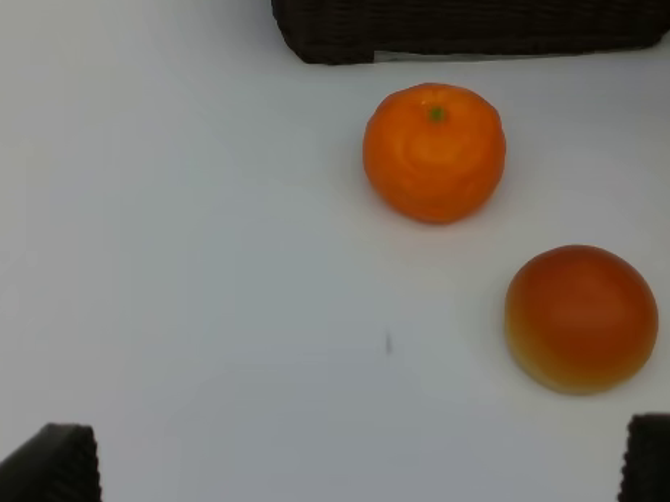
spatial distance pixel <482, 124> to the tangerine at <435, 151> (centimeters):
2.8
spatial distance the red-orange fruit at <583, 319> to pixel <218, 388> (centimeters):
15.6
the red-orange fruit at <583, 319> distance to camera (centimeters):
35.5
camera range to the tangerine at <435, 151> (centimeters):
41.0
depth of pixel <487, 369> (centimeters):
38.9
